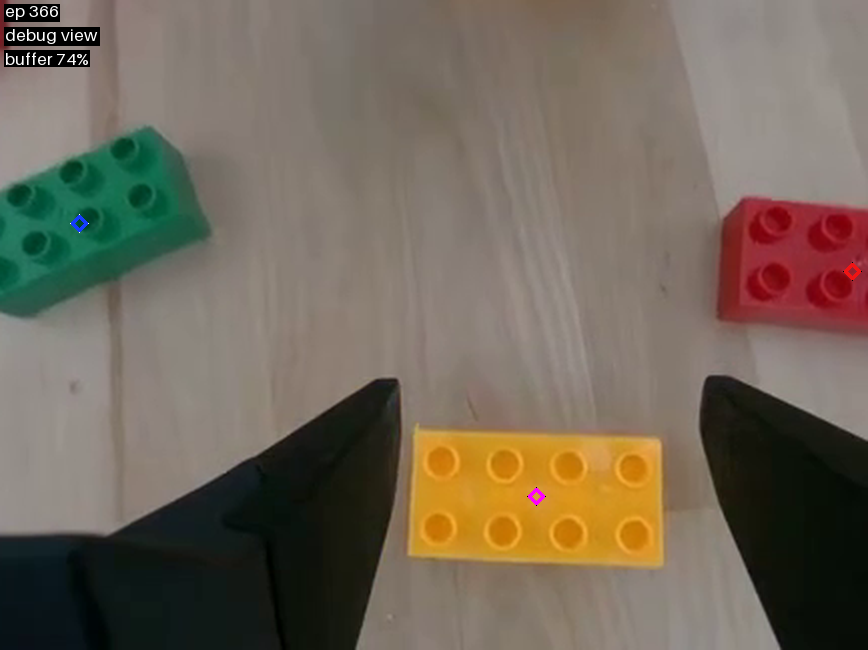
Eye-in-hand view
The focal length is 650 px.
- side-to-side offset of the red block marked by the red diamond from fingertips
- Right: 8.8 centimeters
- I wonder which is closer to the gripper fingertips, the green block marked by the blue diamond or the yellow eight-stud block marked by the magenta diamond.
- The yellow eight-stud block
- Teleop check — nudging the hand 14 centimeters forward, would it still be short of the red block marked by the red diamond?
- No
